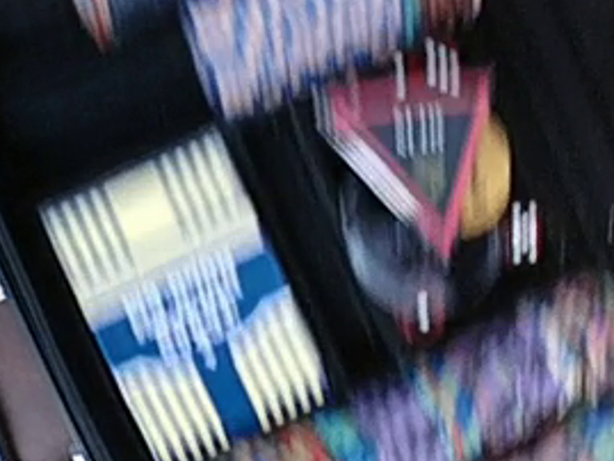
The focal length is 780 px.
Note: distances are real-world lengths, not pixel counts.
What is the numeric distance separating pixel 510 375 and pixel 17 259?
0.166 m

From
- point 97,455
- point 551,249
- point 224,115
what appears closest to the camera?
point 97,455

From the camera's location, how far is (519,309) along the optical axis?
26.7 centimetres

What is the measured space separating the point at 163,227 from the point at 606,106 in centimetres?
16.2

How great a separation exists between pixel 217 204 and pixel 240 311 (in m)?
0.036

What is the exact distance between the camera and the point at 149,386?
0.247 meters

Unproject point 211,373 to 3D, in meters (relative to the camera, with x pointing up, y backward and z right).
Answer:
(-0.047, -0.251, -0.031)

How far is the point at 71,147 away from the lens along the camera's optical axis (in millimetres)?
255

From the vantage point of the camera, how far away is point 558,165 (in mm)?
274

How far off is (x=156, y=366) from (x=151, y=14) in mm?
118

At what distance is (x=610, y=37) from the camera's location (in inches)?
10.12

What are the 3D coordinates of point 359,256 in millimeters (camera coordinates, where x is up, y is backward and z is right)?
(-9, -260, 18)

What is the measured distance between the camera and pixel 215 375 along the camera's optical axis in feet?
0.823

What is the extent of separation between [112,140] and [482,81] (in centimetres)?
13.0

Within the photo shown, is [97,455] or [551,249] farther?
[551,249]

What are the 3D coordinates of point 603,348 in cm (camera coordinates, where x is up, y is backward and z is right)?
(-4.1, -26.1, 10.6)

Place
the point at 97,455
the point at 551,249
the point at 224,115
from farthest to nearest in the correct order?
the point at 551,249
the point at 224,115
the point at 97,455

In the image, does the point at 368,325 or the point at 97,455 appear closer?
the point at 97,455

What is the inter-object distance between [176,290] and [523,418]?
0.411 ft

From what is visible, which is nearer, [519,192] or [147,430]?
[147,430]

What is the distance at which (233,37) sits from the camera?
0.773 feet

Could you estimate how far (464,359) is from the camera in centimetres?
25.6

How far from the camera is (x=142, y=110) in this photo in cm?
26.1
